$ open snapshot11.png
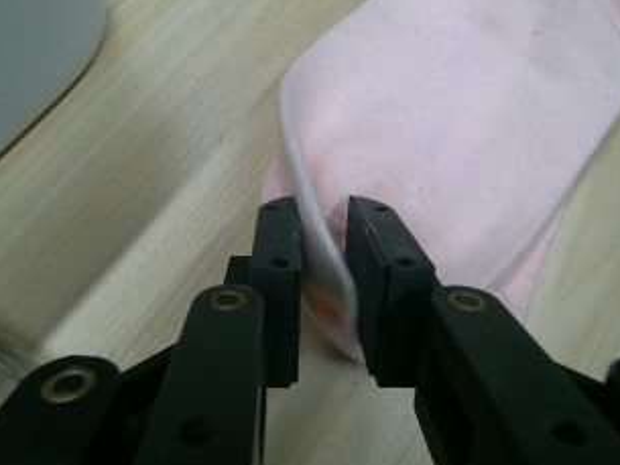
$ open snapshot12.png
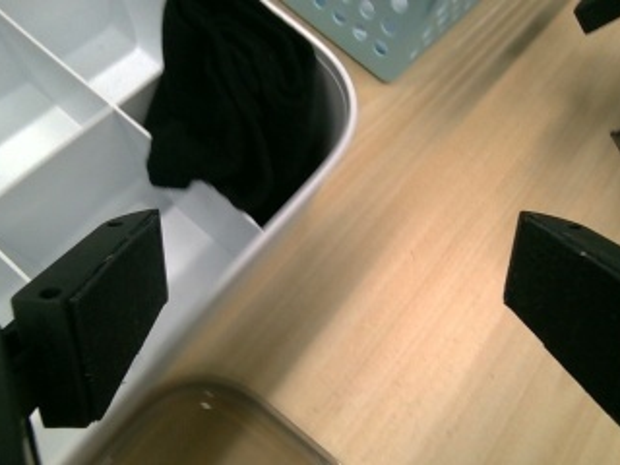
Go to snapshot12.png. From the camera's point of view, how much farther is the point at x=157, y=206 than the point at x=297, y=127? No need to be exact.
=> Estimated 53 millimetres.
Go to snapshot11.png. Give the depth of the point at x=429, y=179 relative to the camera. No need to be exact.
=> It's roughly 120 millimetres from the lens.
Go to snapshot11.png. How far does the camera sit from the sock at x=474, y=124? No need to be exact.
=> About 126 millimetres from the camera.
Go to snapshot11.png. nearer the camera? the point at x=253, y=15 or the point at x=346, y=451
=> The nearer one is the point at x=346, y=451.
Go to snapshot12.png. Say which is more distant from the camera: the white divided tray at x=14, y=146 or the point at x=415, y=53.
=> I think the point at x=415, y=53.
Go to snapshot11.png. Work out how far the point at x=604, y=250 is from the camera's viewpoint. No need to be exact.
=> Maybe 135 millimetres.
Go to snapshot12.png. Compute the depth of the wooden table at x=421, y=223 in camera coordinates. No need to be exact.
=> Close to 224 millimetres.
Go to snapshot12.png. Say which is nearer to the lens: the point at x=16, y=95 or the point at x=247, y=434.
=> The point at x=247, y=434 is in front.
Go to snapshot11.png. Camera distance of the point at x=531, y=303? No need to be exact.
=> That's 123 millimetres.
